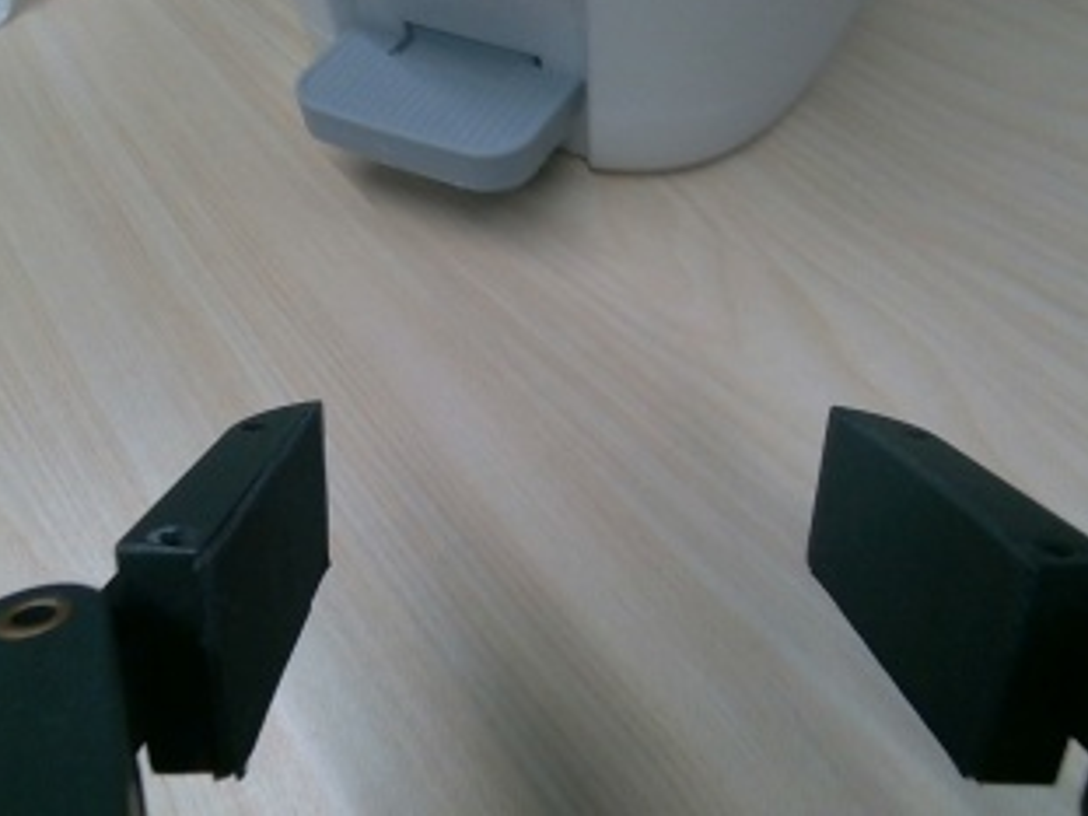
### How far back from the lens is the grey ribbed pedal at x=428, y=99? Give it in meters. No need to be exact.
The depth is 0.19 meters.

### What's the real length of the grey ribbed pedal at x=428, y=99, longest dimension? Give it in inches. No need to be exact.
I'd say 3 inches.

